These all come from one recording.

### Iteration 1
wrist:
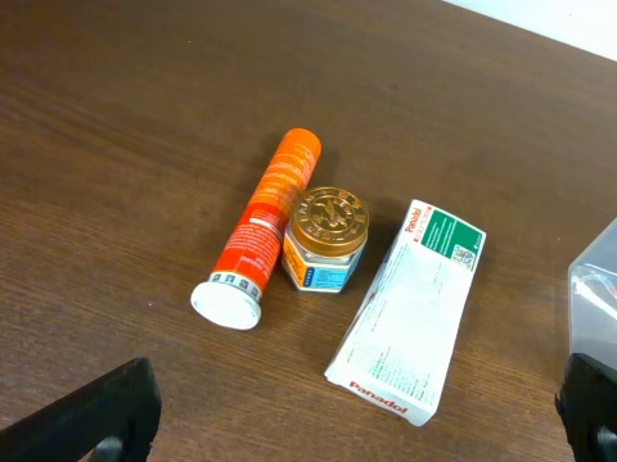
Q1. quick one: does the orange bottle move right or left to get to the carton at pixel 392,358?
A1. right


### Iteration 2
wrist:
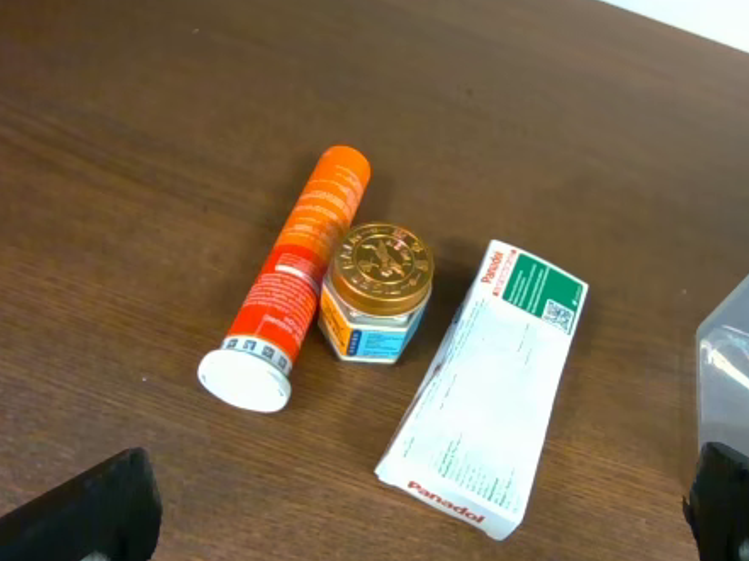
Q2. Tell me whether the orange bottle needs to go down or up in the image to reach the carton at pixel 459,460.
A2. down

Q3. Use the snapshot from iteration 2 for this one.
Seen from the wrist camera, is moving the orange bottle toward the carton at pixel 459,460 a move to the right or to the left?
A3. right

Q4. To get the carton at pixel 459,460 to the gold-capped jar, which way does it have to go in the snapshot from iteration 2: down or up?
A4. up

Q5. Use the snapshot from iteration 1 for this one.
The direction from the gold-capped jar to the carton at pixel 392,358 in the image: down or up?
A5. down

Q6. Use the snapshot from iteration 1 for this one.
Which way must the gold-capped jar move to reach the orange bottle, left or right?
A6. left

